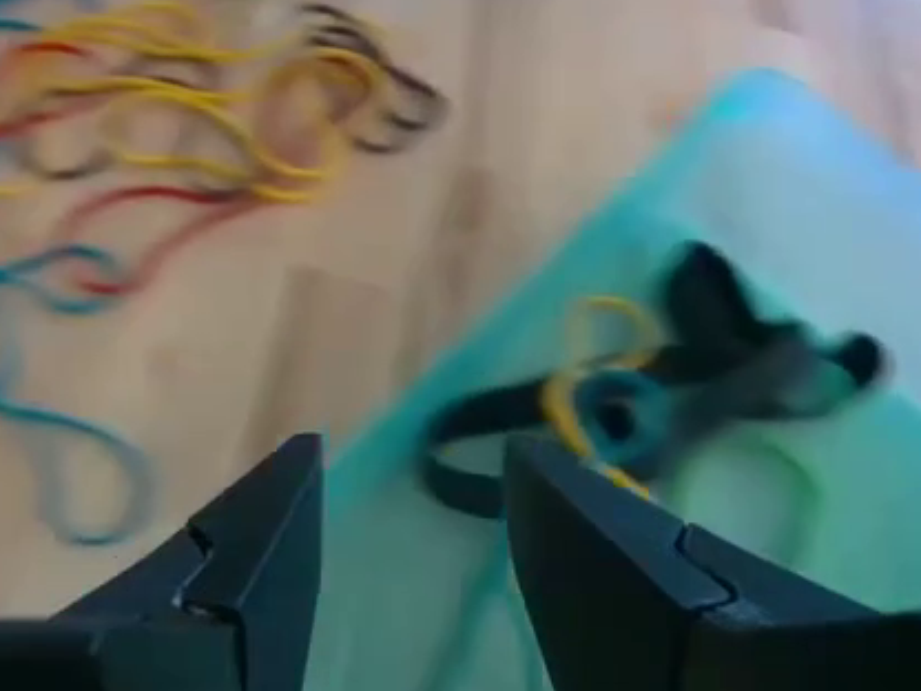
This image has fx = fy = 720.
[request] How far must you still advance to be level with the mint-green bin near 864,255? Answer in inches. A rough figure will do. Say it as you would aloud.
[reply] eight inches
[request] Is the mint-green bin near 864,255 on the left or right of the gripper as seen in the photo?
[reply] right
